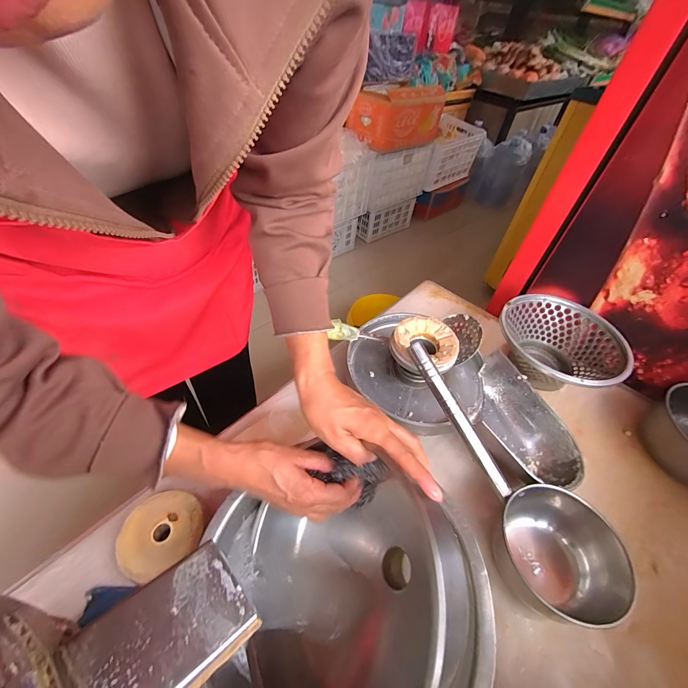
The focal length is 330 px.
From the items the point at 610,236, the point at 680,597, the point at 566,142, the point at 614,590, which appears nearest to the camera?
the point at 614,590

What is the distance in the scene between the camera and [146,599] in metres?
0.15

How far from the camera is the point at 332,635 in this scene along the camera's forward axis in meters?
0.36

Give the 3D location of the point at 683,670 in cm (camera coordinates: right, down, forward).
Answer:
(40.5, 39.0, 39.2)

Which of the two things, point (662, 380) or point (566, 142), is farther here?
point (566, 142)

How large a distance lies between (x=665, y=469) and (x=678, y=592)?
0.19 metres

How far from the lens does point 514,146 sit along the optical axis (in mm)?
2300

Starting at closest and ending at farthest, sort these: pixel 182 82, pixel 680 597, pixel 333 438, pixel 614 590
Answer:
pixel 182 82 < pixel 333 438 < pixel 614 590 < pixel 680 597

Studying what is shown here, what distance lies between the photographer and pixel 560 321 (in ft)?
2.28

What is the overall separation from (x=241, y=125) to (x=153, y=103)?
0.08 meters

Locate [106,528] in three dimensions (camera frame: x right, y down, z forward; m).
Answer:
(-0.324, 0.252, 0.444)

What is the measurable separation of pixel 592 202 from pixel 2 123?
81.6cm

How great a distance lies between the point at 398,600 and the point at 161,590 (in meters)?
0.30

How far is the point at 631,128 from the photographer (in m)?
0.54

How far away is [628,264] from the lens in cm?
60.5

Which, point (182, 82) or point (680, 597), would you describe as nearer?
point (182, 82)

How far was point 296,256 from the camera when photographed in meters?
0.34

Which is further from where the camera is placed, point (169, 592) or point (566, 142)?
point (566, 142)

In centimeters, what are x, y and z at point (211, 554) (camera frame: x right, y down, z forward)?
(-7.0, 11.1, 17.3)

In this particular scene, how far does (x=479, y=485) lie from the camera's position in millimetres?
501

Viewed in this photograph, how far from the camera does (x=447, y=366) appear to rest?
1.656 feet

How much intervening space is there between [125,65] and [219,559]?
0.27 metres

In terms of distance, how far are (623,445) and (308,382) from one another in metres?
0.61
